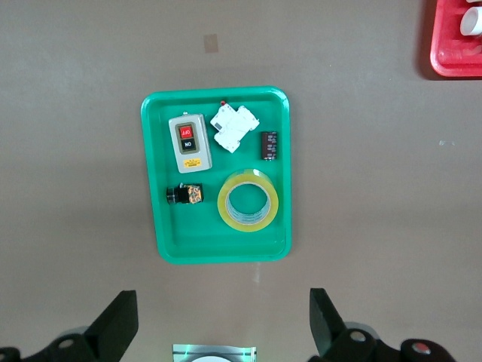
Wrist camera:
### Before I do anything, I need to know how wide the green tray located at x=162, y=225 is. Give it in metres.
about 0.265m

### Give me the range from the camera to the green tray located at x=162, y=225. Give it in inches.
about 22.3in

